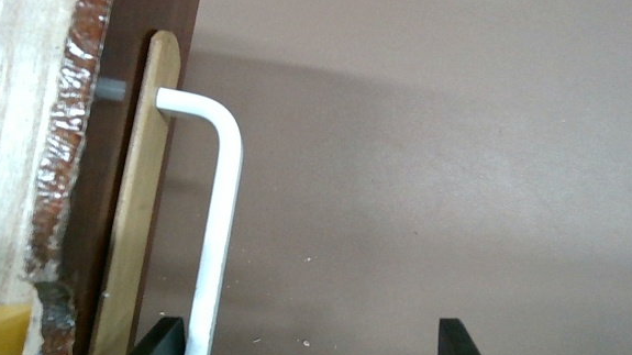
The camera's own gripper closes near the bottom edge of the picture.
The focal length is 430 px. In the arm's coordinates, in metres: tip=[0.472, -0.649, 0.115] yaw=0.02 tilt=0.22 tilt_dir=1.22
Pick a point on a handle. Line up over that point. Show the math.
Handle: pixel (210, 273)
Going straight down, the gripper lands at: (310, 293)
Gap right in the picture ≈ -0.034 m
Gap up in the picture ≈ 0.030 m
Picture right, in the arm's axes = (cos(yaw), sin(yaw)) = (cos(0.02), sin(0.02)) = (1.000, 0.020)
Picture up, in the arm's axes = (-sin(yaw), cos(yaw)) = (-0.020, 1.000)
Move = gap right × picture right + gap up × picture up = -0.034 × (1.000, 0.020) + 0.030 × (-0.020, 1.000) = (-0.035, 0.029) m
New position = tip + move = (0.472, -0.649) + (-0.035, 0.029) = (0.437, -0.620) m
Distance to move = √((-0.035)² + 0.029²) = 0.045 m
Already lined up (within 0.02 m)? 0.045 ≥ 0.02, so no
